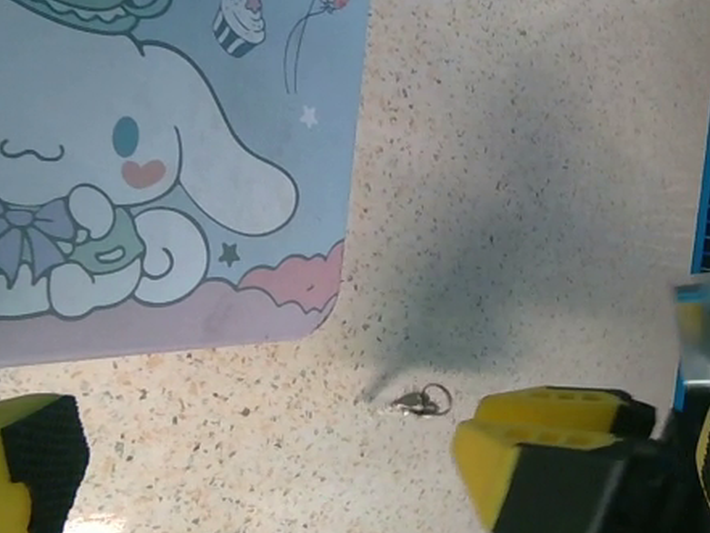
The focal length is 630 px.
Break down the path from the hand to the pale-blue tin at 105,137 into its three gripper-frame parts. Give it in m. A rough figure will do. Answer in JSON. Count left and up and forward as positive. Answer: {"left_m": 0.06, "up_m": 0.03, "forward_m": 0.05}
